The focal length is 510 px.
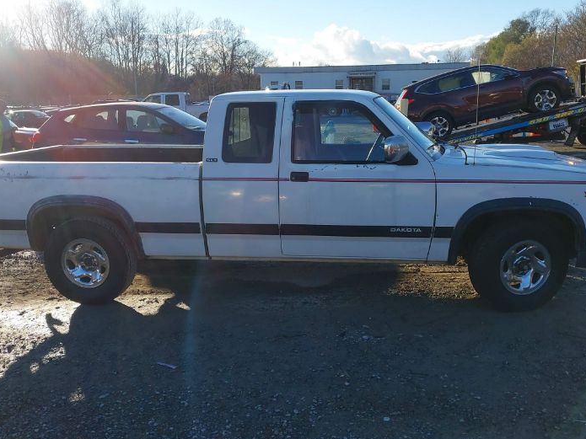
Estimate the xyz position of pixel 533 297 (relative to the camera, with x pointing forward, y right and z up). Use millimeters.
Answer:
(4370, 2081, -671)

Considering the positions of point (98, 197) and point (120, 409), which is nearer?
point (120, 409)

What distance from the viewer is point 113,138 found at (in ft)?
33.4

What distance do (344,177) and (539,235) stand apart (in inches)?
67.4

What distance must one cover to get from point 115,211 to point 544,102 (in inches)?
464

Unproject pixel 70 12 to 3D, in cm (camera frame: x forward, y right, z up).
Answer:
(6845, -2939, 2744)

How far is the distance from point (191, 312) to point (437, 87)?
10.7 meters

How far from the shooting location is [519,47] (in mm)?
68175

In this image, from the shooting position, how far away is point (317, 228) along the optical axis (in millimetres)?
4473

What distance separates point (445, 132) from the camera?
43.8 feet

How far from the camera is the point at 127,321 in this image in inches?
183

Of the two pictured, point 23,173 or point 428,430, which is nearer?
point 428,430

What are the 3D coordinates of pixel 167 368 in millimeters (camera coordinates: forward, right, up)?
(3787, -914, -1088)

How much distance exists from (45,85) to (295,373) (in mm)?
68704

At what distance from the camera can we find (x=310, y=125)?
4.64m

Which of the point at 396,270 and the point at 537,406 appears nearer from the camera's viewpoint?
the point at 537,406

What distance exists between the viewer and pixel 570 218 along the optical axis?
4.17m

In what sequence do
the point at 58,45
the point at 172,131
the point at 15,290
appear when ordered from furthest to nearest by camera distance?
the point at 58,45
the point at 172,131
the point at 15,290

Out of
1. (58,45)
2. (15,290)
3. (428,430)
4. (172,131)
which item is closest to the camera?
(428,430)

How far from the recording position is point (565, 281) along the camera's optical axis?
16.8 ft

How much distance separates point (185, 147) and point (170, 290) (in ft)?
5.69

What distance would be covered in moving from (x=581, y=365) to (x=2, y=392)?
13.2ft

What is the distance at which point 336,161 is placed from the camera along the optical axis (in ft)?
14.5
